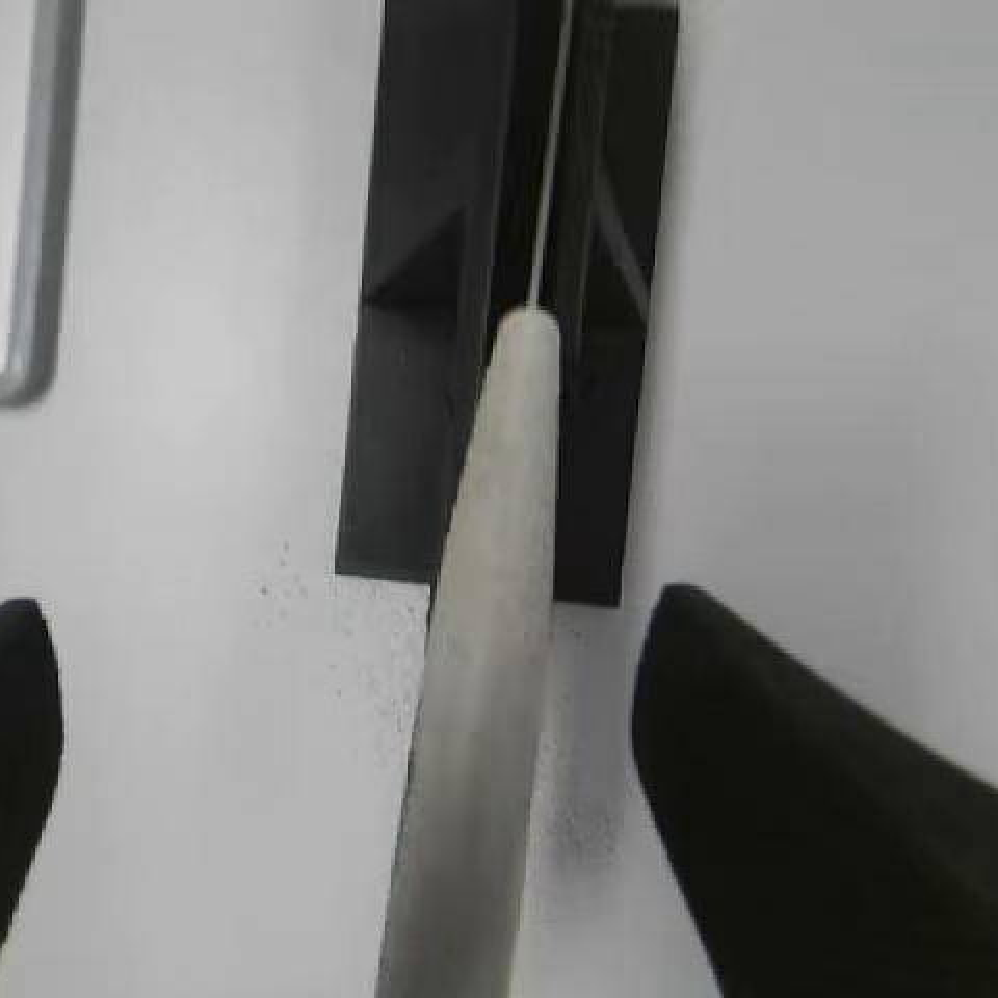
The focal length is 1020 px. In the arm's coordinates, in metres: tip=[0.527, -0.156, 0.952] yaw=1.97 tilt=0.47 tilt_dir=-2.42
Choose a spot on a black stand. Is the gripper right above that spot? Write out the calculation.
Black stand: pixel (421, 312)
Going straight down, the gripper lands at: (435, 559)
Gap right in the picture: about -0.004 m
Gap up in the picture: about 0.069 m
Picture right, in the arm's axes = (cos(yaw), sin(yaw)) = (cos(1.97), sin(1.97)) = (-0.389, 0.921)
Picture up, in the arm's axes = (-sin(yaw), cos(yaw)) = (-0.921, -0.389)
Move = gap right * picture right + gap up * picture up = -0.004 * (-0.389, 0.921) + 0.069 * (-0.921, -0.389) = (-0.062, -0.031) m
Goal = tip + move = (0.527, -0.156) + (-0.062, -0.031) = (0.465, -0.187) m
Distance to move = sqrt((-0.062)^2 + (-0.031)^2) = 0.069 m
Lined up (within 0.02 m)? 0.069 >= 0.02, so no
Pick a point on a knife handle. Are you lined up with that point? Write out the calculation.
Knife handle: pixel (493, 626)
Going straight down, the gripper lands at: (435, 559)
Gap right in the picture: about 0.016 m
Gap up in the picture: about 0.003 m
Picture right, in the arm's axes = (cos(yaw), sin(yaw)) = (cos(1.97), sin(1.97)) = (-0.389, 0.921)
Picture up, in the arm's axes = (-sin(yaw), cos(yaw)) = (-0.921, -0.389)
Move = gap right * picture right + gap up * picture up = 0.016 * (-0.389, 0.921) + 0.003 * (-0.921, -0.389) = (-0.009, 0.014) m
Goal = tip + move = (0.527, -0.156) + (-0.009, 0.014) = (0.518, -0.142) m
Distance to move = sqrt((-0.009)^2 + 0.014^2) = 0.017 m
Lined up (within 0.02 m)? 0.017 < 0.02, so yes
